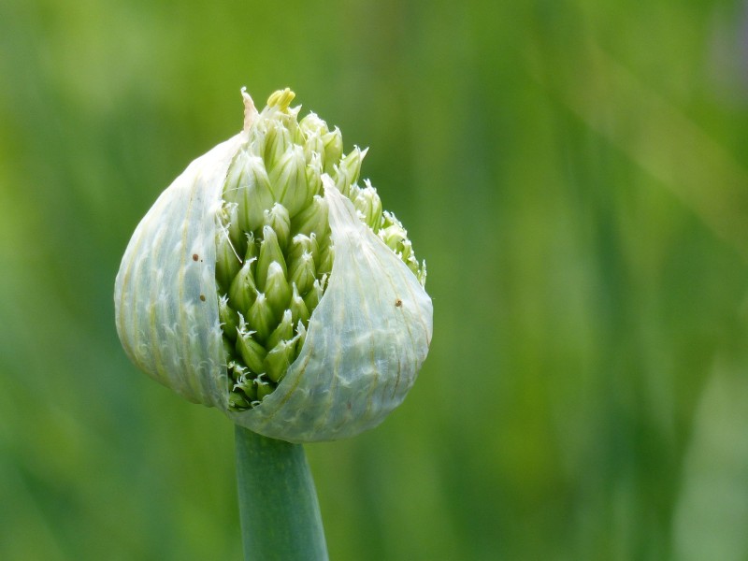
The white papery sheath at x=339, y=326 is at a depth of 16.1 centimeters.
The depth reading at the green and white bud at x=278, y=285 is 16.3 centimeters.
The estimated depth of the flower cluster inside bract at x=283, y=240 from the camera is 16.8 centimeters.
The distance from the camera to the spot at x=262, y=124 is 17.3 centimeters.
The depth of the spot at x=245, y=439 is 17.2 centimeters.
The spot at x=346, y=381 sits 16.2 centimeters from the camera.
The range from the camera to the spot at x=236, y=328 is 16.5 centimeters.
